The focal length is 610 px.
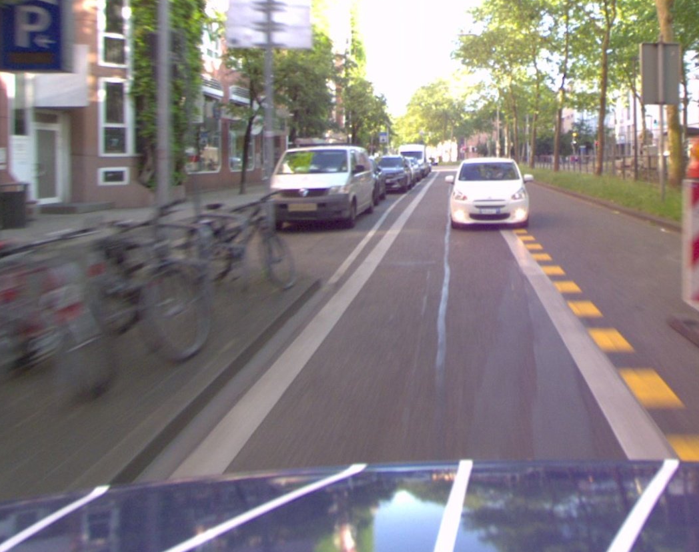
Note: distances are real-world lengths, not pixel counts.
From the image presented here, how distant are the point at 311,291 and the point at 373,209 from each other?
978 cm

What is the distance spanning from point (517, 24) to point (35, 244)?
29.6 meters

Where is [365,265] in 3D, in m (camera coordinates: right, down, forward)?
(0.37, -0.18, 9.74)

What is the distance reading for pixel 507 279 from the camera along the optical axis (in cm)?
851

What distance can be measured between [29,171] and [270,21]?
12735 mm

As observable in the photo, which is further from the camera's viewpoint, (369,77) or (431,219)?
(369,77)

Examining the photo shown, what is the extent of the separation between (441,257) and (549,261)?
1.78 m

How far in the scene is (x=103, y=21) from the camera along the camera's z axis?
18.6 metres

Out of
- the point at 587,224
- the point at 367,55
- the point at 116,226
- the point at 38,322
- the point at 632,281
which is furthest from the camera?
the point at 367,55

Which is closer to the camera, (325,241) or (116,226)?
(325,241)

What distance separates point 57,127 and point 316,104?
1549 cm

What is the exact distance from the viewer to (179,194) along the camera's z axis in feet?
70.9

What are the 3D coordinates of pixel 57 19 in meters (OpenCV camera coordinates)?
(-4.21, -3.84, 9.49)

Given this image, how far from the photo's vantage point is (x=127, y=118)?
1900 cm

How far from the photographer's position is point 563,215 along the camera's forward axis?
16577mm

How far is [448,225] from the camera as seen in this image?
47.0 feet

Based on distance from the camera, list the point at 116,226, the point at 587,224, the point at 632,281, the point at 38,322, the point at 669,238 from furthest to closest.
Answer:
the point at 116,226
the point at 587,224
the point at 669,238
the point at 632,281
the point at 38,322

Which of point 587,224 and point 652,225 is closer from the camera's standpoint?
point 652,225

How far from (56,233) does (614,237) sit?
39.3 ft

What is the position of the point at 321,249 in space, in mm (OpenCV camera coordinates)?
(-363, -527, 11730)

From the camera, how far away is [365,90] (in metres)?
49.3

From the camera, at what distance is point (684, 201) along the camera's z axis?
1391cm

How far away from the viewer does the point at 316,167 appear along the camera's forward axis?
14962 millimetres
